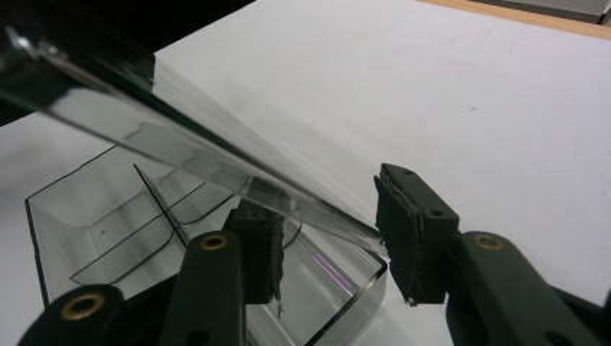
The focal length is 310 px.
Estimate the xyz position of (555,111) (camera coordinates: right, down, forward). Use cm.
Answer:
(17.3, -4.2, 21.5)

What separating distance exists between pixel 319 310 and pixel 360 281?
1.03 inches

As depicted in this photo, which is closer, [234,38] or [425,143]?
[425,143]

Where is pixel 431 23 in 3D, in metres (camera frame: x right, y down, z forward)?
(0.129, -0.152, 0.318)

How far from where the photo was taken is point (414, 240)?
0.240 feet

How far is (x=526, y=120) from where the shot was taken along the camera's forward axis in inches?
8.44

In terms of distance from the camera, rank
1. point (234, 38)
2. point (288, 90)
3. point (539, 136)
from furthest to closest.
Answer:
point (234, 38) → point (288, 90) → point (539, 136)

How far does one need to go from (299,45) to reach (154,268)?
0.859 ft

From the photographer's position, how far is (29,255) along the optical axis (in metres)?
0.221

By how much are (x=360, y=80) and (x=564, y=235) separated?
0.186 meters

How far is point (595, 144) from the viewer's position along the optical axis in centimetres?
19.2

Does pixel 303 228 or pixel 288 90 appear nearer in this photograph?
pixel 303 228

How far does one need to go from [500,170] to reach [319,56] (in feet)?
0.658

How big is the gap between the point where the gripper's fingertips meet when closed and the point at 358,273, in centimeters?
7.6

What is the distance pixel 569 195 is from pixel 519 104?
3.17 inches

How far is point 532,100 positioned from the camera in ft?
0.740

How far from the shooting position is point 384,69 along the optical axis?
11.11 inches

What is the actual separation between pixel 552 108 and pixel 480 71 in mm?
62

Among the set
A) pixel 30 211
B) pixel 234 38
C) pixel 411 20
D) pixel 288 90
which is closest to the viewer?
pixel 30 211

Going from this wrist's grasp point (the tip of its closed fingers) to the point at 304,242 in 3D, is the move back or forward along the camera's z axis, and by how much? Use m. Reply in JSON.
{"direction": "forward", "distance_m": 0.072}

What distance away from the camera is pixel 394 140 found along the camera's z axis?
0.226 meters

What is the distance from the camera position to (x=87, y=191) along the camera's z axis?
21.0 centimetres

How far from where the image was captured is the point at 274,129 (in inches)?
10.16

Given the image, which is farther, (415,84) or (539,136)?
(415,84)

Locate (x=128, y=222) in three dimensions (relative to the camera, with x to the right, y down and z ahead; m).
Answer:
(-0.125, 0.036, 0.221)

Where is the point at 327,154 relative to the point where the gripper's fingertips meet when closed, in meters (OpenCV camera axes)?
(0.008, -0.019, 0.115)

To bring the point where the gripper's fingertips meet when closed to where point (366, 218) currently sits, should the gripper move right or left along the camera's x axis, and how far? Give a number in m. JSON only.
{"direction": "right", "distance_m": 0.028}
